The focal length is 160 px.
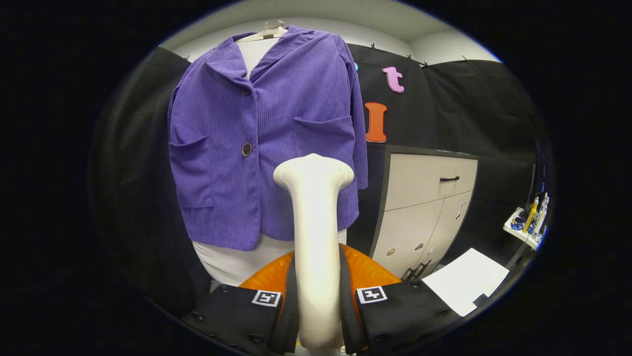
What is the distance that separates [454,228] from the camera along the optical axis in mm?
547

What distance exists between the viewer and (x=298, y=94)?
25.3 cm

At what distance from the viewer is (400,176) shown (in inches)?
13.63

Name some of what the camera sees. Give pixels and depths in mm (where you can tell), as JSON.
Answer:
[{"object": "garment steamer", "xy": [314, 237], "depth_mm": 113}, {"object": "dark button", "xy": [247, 149], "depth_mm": 246}, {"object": "hanger", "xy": [266, 30]}, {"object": "white sheet", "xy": [466, 279]}, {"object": "white garment", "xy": [232, 259], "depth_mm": 289}, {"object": "purple jacket", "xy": [256, 128], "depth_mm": 242}]

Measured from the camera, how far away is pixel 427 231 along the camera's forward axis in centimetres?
48.0

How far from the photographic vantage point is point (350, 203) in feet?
1.058

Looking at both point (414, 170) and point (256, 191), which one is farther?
point (414, 170)

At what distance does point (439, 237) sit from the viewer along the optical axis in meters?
0.532

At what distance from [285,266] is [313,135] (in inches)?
9.43

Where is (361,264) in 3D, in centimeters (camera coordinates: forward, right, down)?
(10.0, 3.0, 6.6)

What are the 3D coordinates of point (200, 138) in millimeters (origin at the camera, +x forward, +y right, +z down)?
(221, -215, -95)

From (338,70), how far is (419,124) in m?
1.033

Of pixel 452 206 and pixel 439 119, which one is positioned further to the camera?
pixel 439 119

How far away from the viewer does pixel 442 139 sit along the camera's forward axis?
99.9 centimetres

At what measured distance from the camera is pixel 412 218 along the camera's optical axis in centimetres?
42.0

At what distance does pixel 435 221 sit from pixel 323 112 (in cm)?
54.7

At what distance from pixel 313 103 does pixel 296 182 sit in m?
0.208

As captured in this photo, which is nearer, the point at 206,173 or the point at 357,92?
the point at 206,173
